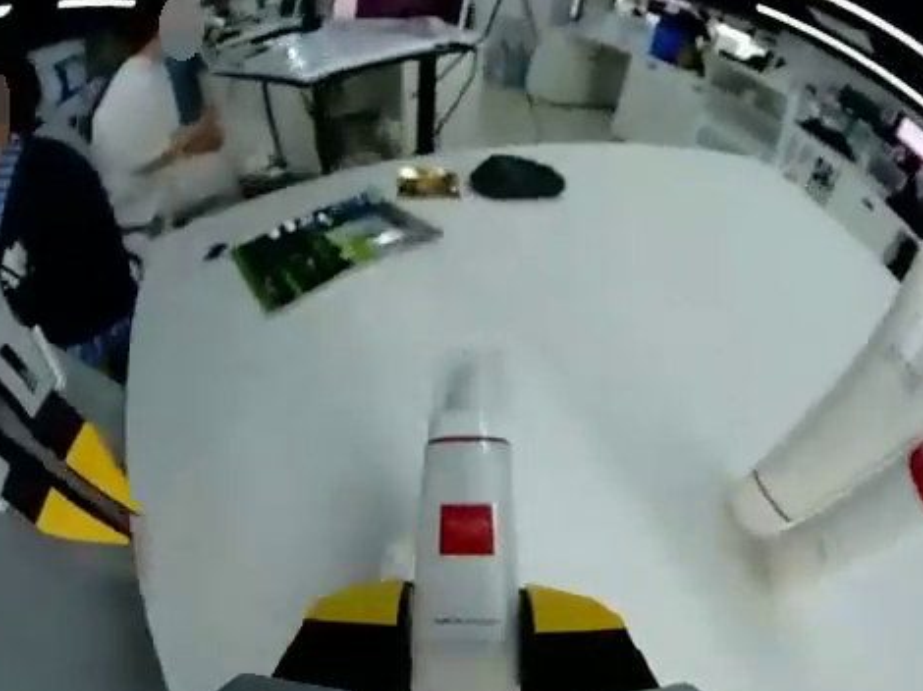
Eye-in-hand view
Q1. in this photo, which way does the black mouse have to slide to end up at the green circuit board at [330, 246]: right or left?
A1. left

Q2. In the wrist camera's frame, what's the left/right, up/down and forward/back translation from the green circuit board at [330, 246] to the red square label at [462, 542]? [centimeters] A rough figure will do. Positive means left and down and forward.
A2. [-12, 17, -22]

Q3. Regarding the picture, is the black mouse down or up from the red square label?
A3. up

